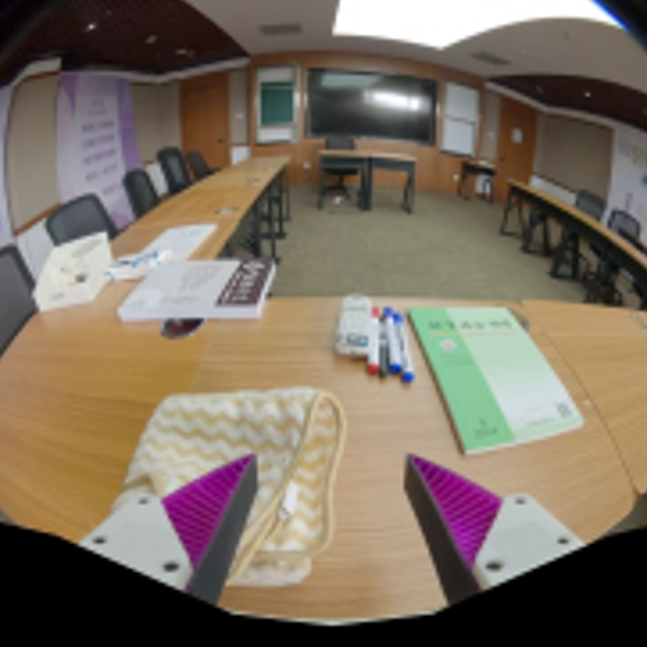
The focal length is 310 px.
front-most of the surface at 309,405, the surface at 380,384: the surface at 309,405
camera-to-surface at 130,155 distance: 11 feet
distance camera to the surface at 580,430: 1 foot
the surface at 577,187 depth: 13 feet
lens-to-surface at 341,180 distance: 14 feet
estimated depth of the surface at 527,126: 15 feet
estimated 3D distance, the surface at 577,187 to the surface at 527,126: 6 feet
